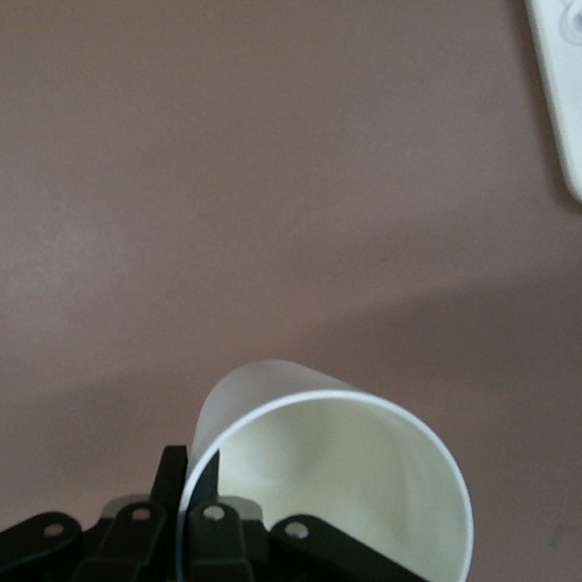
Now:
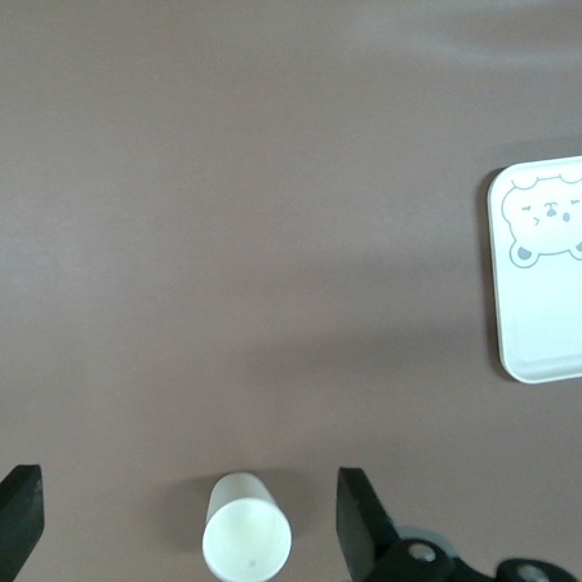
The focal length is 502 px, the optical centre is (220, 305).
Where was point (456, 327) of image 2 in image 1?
[498, 151]
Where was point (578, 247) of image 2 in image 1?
out of view
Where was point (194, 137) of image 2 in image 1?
out of view
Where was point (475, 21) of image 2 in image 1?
out of view
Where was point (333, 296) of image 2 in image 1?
[314, 140]
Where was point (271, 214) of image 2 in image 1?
[208, 45]
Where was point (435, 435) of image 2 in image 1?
[494, 310]
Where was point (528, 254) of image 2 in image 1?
out of view
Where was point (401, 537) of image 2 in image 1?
on the gripper
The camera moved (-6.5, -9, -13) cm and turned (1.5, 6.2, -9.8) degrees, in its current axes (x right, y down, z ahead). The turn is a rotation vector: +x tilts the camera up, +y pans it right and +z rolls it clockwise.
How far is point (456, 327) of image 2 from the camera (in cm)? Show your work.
Same point in image 1: (498, 151)
Lens distortion: small
Corrected for the turn = (498, 151) rotated by (-1.5, -6.2, 9.8) degrees = (449, 215)
Shift in y = 215 - 327 = -112 px
Pixels from centre = 215 - 305 = -90 px
Depth = (focal length · move down - pixels from centre · move ahead) / shift = (502 · (-9) - (-90) · (-13)) / (-112) = (-4518 - 1170) / (-112) = -5688 / (-112) = 50.8 cm
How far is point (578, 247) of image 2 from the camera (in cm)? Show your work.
Same point in image 1: out of view, so can't triangulate
Estimated depth ≈ 50.4 cm
